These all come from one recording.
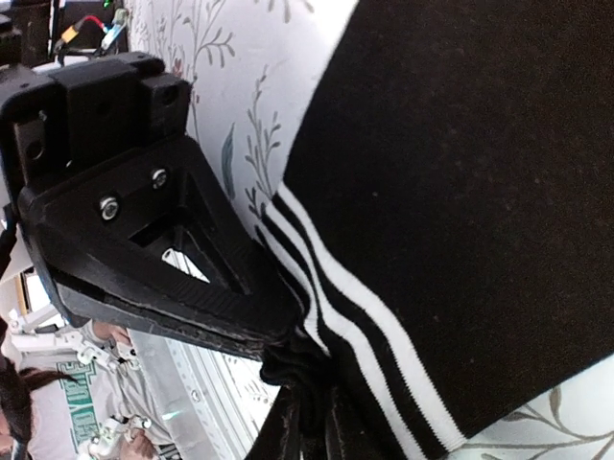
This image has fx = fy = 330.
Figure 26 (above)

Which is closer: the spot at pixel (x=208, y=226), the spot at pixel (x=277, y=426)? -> spot at pixel (x=277, y=426)
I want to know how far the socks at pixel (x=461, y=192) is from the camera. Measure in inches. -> 2.2
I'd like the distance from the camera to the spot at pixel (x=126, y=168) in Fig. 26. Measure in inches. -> 3.5
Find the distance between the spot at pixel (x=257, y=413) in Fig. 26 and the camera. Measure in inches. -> 5.9
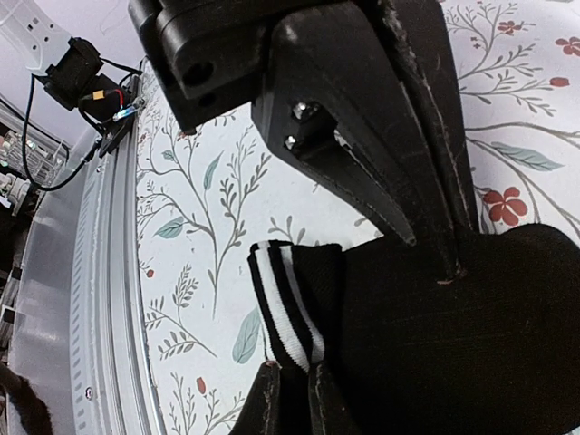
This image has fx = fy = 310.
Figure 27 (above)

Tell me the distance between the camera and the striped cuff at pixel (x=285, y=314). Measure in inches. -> 3.6
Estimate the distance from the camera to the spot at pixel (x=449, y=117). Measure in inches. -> 2.7
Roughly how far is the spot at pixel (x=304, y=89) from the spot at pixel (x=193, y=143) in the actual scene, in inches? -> 6.9
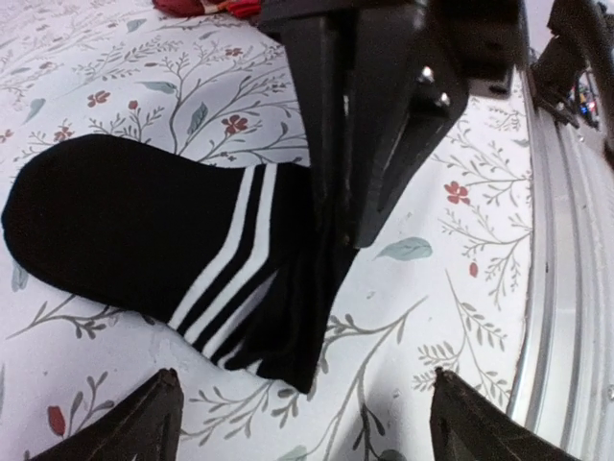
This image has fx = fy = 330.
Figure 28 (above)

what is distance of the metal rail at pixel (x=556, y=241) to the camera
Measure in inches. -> 6.7
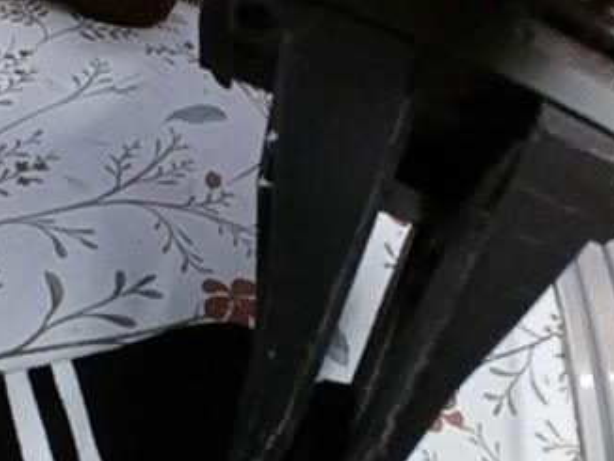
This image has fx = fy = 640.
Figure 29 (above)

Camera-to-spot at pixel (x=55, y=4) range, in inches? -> 9.2
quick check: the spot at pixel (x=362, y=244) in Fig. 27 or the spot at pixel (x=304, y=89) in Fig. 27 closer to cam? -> spot at pixel (x=304, y=89) in Fig. 27
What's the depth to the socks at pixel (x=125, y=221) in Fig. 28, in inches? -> 4.8
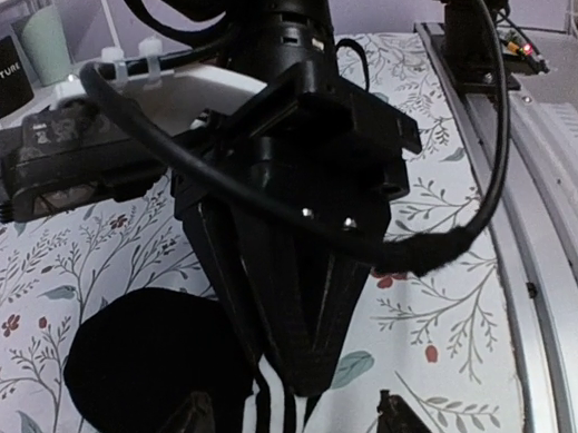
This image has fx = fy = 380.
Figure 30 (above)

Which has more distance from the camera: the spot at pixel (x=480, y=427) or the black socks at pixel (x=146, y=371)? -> black socks at pixel (x=146, y=371)
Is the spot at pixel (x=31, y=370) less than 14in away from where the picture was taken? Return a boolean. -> True
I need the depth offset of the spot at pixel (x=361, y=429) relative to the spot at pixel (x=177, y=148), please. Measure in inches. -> 2.5
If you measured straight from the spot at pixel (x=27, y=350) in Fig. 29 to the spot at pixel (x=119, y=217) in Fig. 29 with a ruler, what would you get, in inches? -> 2.0
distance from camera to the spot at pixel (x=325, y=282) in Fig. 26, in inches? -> 3.3
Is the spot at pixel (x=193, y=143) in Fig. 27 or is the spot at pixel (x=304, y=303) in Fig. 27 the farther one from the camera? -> spot at pixel (x=193, y=143) in Fig. 27
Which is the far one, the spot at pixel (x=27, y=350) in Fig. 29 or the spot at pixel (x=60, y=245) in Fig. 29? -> spot at pixel (x=60, y=245) in Fig. 29
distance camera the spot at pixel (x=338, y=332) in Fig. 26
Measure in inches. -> 3.2
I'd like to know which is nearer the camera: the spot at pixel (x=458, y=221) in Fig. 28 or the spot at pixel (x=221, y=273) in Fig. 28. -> spot at pixel (x=221, y=273) in Fig. 28
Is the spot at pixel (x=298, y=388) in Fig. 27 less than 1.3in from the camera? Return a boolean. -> False
